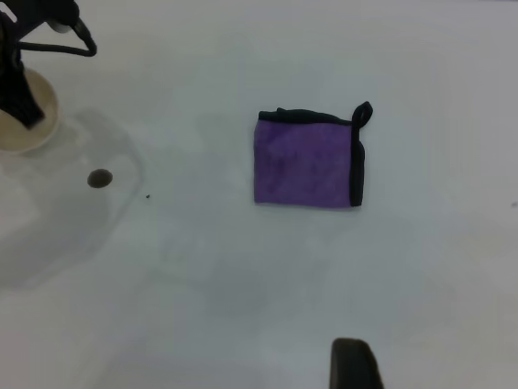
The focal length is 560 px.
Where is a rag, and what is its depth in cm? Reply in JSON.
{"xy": [307, 164], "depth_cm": 58.7}
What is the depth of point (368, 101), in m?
0.633
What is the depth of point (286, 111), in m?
0.627
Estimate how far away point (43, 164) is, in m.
0.621
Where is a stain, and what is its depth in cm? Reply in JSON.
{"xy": [100, 180], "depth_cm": 60.4}
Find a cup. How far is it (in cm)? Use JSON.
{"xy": [16, 128], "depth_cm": 59.4}
